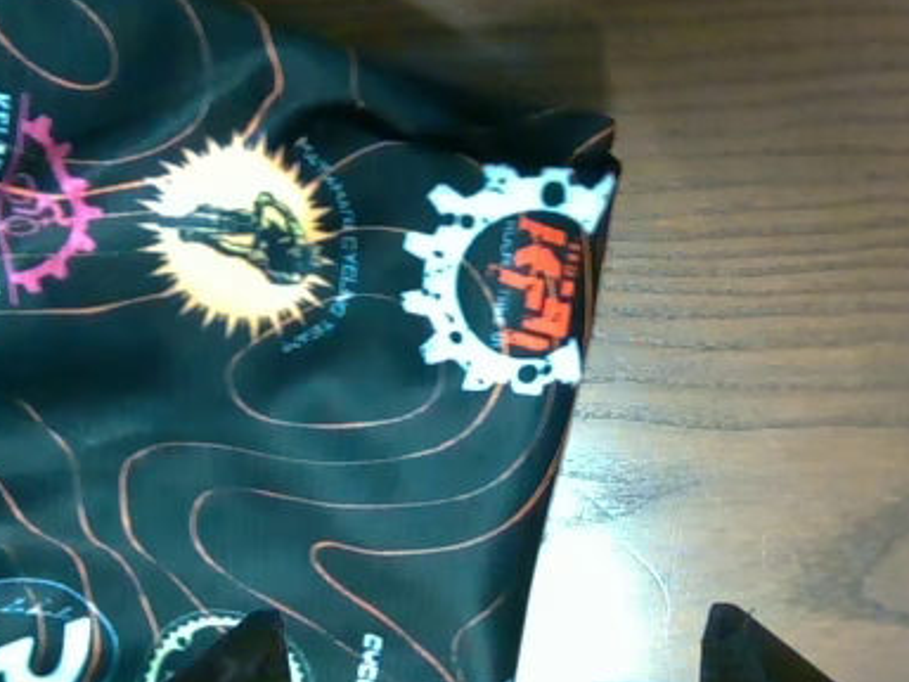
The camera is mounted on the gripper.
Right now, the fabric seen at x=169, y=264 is 11.7 centimetres from the gripper tips.
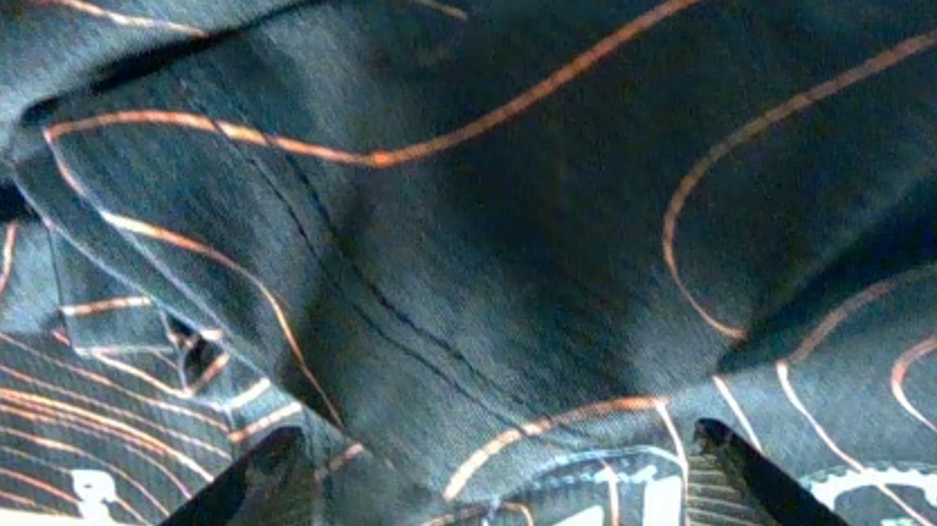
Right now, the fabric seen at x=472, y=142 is 4.5 centimetres from the gripper tips.
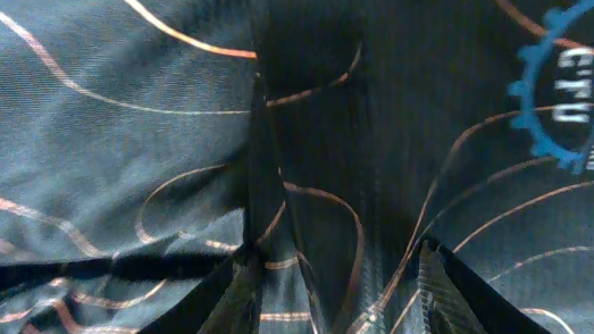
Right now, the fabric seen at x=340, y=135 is 3.7 centimetres from the gripper tips.
